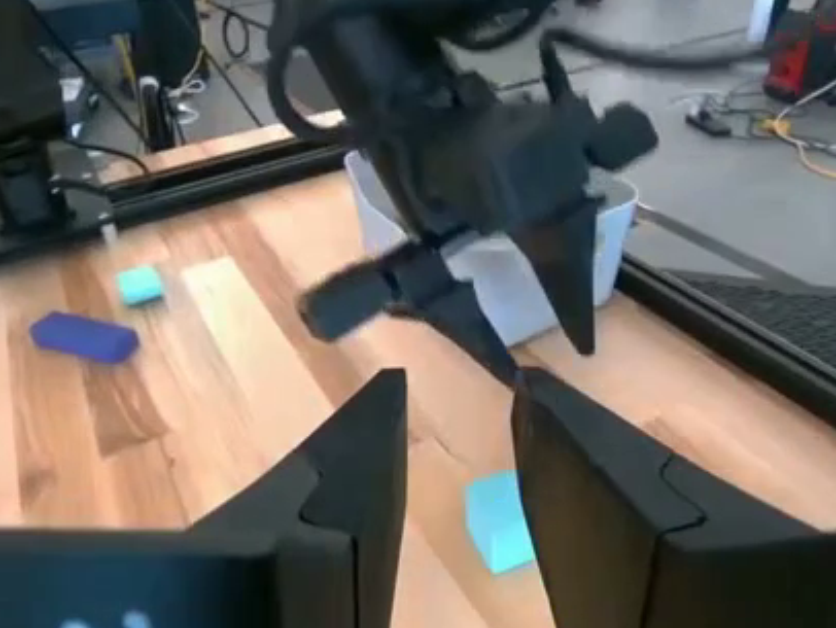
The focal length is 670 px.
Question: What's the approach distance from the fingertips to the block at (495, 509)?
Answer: 14.8 centimeters in the pointing direction.

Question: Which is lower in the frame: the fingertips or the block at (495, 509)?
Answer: The block at (495, 509) is lower in the frame.

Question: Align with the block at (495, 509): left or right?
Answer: Hmm, right.

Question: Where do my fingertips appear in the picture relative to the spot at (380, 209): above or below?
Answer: In the picture, the fingertips are below the spot at (380, 209).

